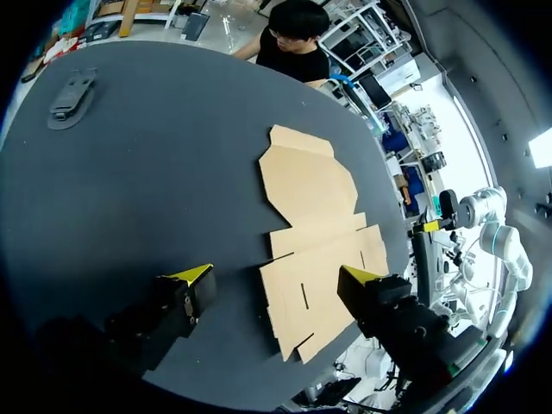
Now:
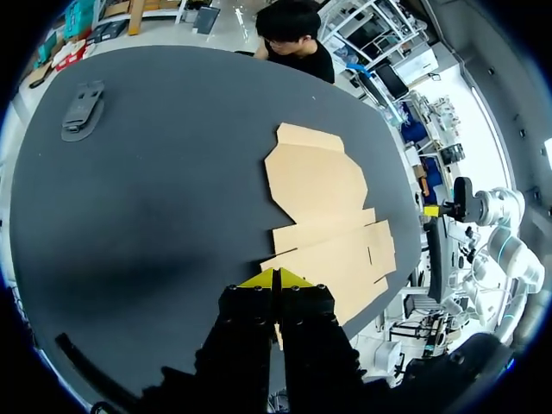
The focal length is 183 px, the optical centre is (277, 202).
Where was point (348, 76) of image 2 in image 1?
[330, 87]
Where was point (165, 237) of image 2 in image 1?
[152, 240]
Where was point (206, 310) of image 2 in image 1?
[201, 323]
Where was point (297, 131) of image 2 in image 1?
[289, 134]
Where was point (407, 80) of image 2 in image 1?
[389, 90]
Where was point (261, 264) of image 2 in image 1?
[260, 269]
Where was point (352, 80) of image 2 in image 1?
[335, 91]
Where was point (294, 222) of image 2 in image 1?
[290, 226]
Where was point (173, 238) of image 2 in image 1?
[162, 241]
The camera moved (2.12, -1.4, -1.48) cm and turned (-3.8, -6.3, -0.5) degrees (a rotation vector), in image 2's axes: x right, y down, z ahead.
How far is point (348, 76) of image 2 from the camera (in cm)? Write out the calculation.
In image 1: (330, 87)
Lens distortion: too large to triangulate
Depth ≈ 262.0 cm
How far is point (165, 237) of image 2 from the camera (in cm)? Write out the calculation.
In image 1: (152, 240)
Lens distortion: too large to triangulate
Depth ≈ 18.2 cm
